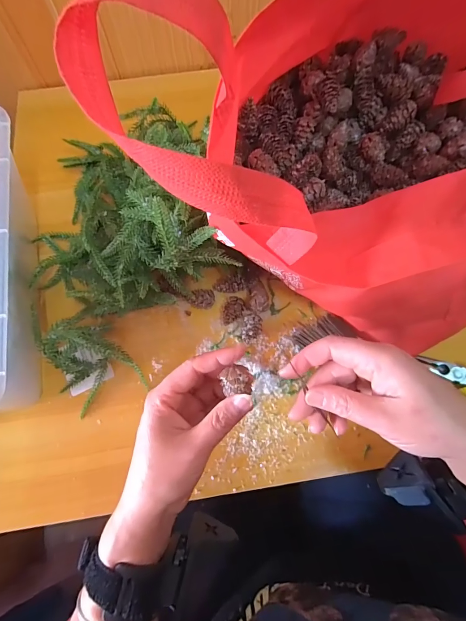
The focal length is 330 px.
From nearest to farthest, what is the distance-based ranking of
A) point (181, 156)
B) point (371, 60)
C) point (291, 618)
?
point (181, 156)
point (291, 618)
point (371, 60)

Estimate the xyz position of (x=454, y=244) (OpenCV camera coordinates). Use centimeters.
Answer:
(17.3, -5.1, 26.0)

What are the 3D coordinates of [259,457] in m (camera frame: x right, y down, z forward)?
(0.027, 0.149, 0.338)

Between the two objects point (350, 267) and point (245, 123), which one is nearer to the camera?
point (350, 267)

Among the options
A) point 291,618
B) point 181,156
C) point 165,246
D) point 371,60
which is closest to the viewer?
point 181,156

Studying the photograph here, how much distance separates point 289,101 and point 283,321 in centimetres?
24.0

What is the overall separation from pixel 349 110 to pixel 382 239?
0.654 feet

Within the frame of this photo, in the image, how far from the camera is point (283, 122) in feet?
1.163

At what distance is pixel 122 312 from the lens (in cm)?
36.2

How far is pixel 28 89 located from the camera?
0.514 meters

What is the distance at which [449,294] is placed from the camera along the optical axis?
0.309m

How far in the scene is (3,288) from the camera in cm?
25.7

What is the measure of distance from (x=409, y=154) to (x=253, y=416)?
1.097ft

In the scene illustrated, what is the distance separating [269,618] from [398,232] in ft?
0.958

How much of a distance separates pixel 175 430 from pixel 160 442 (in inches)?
0.50

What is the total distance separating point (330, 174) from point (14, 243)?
35.4cm

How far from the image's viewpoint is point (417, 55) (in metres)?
0.355

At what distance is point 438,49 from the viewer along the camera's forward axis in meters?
0.367

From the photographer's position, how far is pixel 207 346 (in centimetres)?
37.6

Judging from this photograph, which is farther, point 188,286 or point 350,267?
point 188,286

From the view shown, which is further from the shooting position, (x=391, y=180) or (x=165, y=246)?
(x=391, y=180)

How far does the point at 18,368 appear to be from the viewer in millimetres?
368

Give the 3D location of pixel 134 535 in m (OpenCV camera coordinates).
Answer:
(-0.064, 0.145, 0.215)
